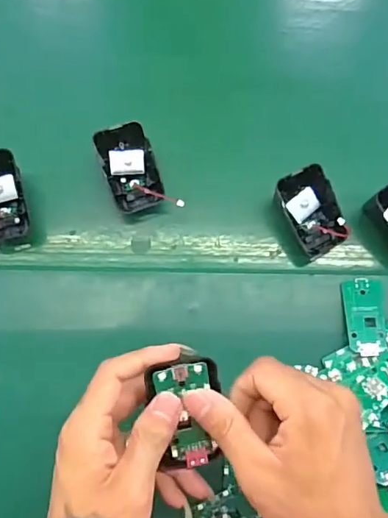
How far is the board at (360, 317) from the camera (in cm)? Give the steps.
Edge pixels: (360, 278), (368, 356)
Real size ≈ 6.4 cm
Size in pixels = √((368 − 360)² + (356 − 278)²) = 78 px
Focal length ≈ 490 px
Distance from the camera = focal length × real size / size in pixels = 490 × 6.4 / 78 = 40.2 cm
